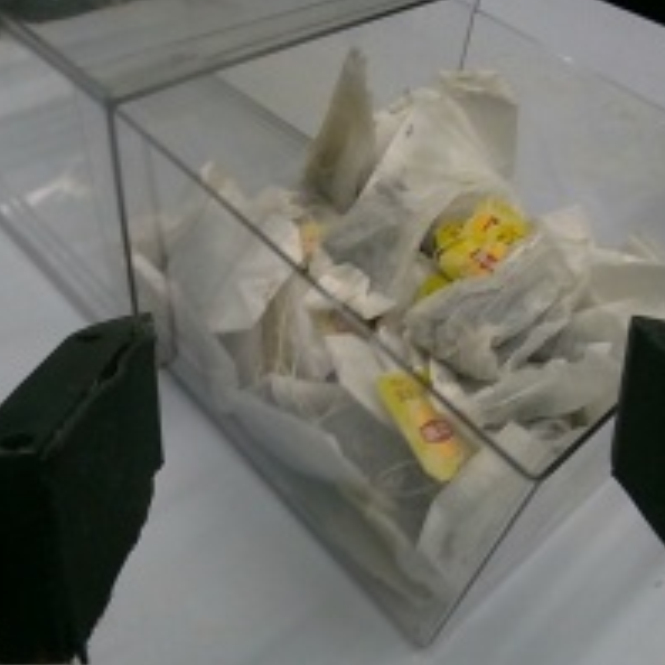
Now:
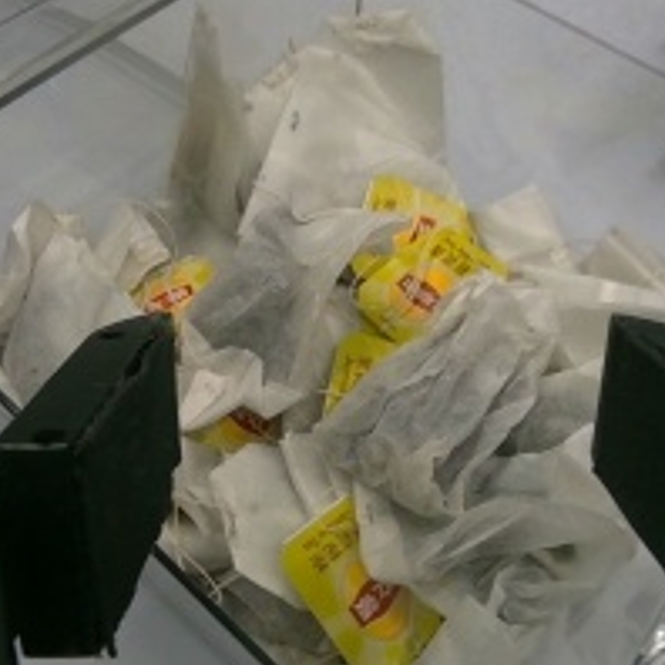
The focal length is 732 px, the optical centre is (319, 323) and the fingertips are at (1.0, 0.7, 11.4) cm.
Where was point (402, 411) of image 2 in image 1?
[471, 309]
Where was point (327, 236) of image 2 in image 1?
[426, 196]
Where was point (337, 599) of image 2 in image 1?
[412, 420]
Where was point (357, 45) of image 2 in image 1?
[457, 92]
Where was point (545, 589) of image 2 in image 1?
[566, 440]
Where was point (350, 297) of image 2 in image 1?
[433, 262]
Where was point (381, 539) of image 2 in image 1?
[447, 391]
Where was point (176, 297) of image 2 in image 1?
[304, 240]
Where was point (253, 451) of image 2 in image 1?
[355, 336]
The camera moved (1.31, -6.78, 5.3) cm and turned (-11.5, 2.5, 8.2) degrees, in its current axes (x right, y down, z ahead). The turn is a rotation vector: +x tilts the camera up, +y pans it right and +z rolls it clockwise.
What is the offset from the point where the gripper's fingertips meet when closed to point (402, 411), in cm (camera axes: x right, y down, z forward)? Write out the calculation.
Match in image 1: (471, 309)
Lens distortion: small
Without the rotation = (471, 309) rotated by (11.5, -2.5, -8.2) degrees = (427, 141)
Disparity in y = 141 − 411 = -270 px
Pixels from centre = 141 − 323 = -182 px
Depth = (focal length × move down − pixels from centre × move ahead) ÷ disparity = (732 × (-6.78) − (-182) × 5.3) ÷ (-270) = (-4962.96 − (-964.6)) ÷ (-270) = -3998.36 ÷ (-270) = 14.8 cm
Right of the camera = (x − centre x) × depth ÷ focal length = (402 − 319) × 14.8 ÷ 732 = 1.7 cm
Down from the camera = (y − centre y) × depth ÷ focal length = (411 − 323) × 14.8 ÷ 732 = 1.8 cm
From the fingertips = (right, down, depth) − fingertips = (1.7, 1.8, 14.8) − (1.0, 0.7, 11.4) = (0.7, 1.1, 3.4) cm
Would the fingertips close on that exact spot? no
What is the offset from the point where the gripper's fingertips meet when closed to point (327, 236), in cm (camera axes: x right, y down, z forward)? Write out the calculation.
Match in image 1: (426, 196)
Lens distortion: small
Without the rotation = (426, 196) rotated by (11.5, -2.5, -8.2) degrees = (368, 26)
Disparity in y = 26 − 236 = -210 px
Pixels from centre = 26 − 323 = -297 px
Depth = (focal length × move down − pixels from centre × move ahead) ÷ disparity = (732 × (-6.78) − (-297) × 5.3) ÷ (-210) = (-4962.96 − (-1574.1)) ÷ (-210) = -3388.86 ÷ (-210) = 16.1 cm
Right of the camera = (x − centre x) × depth ÷ focal length = (327 − 319) × 16.1 ÷ 732 = 0.2 cm
Down from the camera = (y − centre y) × depth ÷ focal length = (236 − 323) × 16.1 ÷ 732 = -1.9 cm
From the fingertips = (right, down, depth) − fingertips = (0.2, -1.9, 16.1) − (1.0, 0.7, 11.4) = (-0.8, -2.6, 4.7) cm
Would the fingertips close on that exact spot? no
